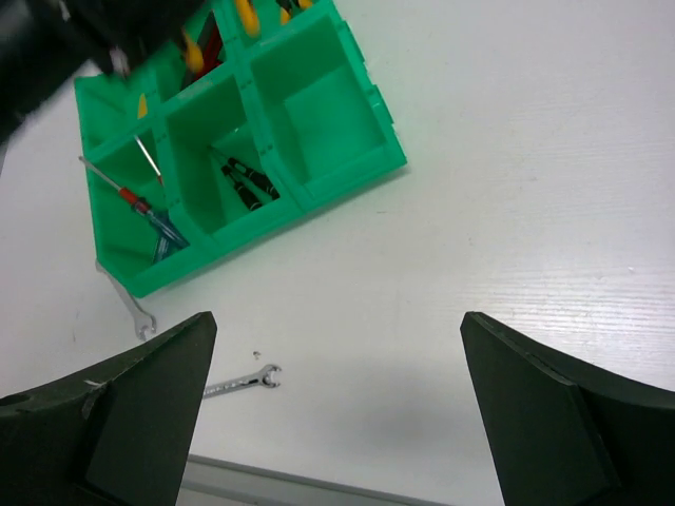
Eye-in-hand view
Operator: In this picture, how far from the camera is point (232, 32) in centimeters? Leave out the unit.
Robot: 47.0
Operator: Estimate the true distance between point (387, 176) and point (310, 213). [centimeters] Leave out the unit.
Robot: 9.6
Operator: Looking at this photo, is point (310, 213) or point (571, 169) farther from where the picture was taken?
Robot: point (310, 213)
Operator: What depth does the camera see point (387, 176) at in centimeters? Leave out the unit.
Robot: 44.7
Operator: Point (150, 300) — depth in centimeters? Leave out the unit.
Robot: 53.0
